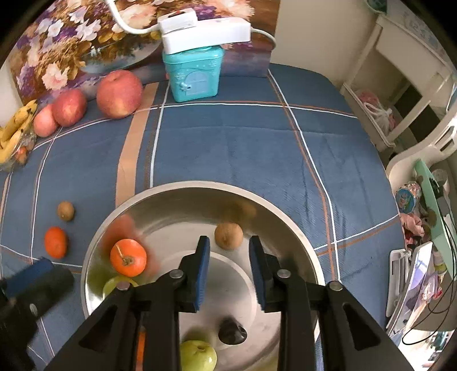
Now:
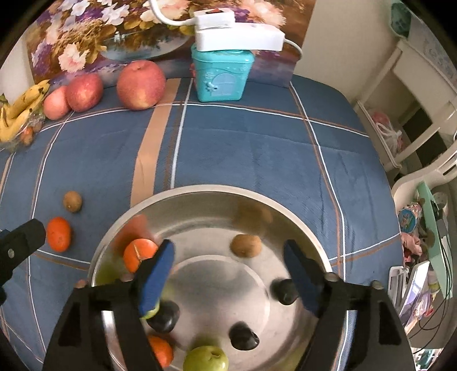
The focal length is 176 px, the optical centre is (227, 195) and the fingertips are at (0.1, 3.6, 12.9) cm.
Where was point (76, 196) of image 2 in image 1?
[68, 205]
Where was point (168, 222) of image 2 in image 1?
[150, 220]
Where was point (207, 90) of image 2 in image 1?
[182, 90]
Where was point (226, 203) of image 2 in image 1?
[203, 197]
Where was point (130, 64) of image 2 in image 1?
[108, 76]
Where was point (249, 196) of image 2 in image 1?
[224, 189]
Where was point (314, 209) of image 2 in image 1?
[297, 197]
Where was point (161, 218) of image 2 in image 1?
[143, 217]
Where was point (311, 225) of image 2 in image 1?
[293, 214]
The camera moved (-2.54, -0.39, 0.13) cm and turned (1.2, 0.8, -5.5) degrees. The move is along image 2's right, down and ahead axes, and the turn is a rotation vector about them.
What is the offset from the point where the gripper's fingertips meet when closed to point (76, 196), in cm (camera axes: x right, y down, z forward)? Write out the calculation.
In image 1: (68, 205)
Lens distortion: too large to triangulate
Depth by eye ≈ 14.0 cm
Right of the camera ≈ -16.6 cm
Down from the camera ≈ 0.0 cm
Offset = (right, down, depth) - fingertips = (-16.6, 0.0, 14.0) - (0.1, 3.6, 12.9) = (-16.7, -3.6, 1.1) cm
Would closing now pinch that exact spot? no
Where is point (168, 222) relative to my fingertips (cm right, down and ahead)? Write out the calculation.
In image 1: (150, 220)
Lens distortion: too large to triangulate
Depth by eye ≈ 15.2 cm
Right of the camera ≈ -5.4 cm
Down from the camera ≈ 2.4 cm
Offset = (right, down, depth) - fingertips = (-5.4, 2.4, 15.2) - (0.1, 3.6, 12.9) = (-5.5, -1.2, 2.3) cm
Would closing now pinch that exact spot? no
